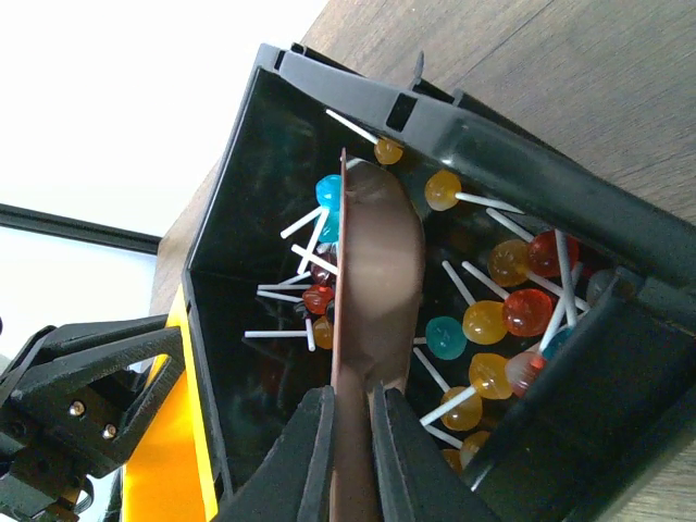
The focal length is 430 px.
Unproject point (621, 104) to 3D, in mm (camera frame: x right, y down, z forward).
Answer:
(84, -47, 127)

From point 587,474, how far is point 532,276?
0.06 m

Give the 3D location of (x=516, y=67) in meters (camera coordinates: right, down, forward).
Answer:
(0.066, -0.075, 0.164)

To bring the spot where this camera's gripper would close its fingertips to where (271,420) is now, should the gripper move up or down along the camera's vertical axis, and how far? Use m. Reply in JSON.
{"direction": "down", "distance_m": 0.020}

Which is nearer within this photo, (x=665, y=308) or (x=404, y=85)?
(x=665, y=308)

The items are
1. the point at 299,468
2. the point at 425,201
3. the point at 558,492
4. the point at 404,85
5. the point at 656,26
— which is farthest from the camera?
the point at 404,85

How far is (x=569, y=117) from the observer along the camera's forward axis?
0.14 metres

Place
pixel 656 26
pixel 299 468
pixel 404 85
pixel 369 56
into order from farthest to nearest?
1. pixel 369 56
2. pixel 404 85
3. pixel 656 26
4. pixel 299 468

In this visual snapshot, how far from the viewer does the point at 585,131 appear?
0.444 feet

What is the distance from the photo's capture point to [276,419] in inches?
5.81

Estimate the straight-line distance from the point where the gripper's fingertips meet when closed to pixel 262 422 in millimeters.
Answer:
59

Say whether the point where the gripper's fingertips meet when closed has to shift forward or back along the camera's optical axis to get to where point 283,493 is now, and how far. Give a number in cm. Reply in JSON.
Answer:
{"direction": "back", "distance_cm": 4.0}

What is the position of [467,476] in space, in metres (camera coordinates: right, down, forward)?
(0.028, 0.050, 0.097)

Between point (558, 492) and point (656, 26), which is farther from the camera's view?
point (656, 26)

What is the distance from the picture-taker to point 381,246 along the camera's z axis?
0.361 feet

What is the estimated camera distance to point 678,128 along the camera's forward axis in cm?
11.3

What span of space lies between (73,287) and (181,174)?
0.992ft

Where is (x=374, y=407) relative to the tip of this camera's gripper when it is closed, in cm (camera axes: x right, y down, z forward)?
(0.4, -0.5, -1.1)

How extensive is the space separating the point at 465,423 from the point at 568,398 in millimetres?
70

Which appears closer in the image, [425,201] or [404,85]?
[425,201]

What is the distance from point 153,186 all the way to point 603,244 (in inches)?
26.08

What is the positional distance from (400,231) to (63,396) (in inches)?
7.36

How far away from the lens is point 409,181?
0.665 feet

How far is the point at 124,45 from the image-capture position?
1.327ft

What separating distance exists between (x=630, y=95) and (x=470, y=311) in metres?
0.08

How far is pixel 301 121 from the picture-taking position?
7.88 inches

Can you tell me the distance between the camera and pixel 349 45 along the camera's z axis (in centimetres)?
28.7
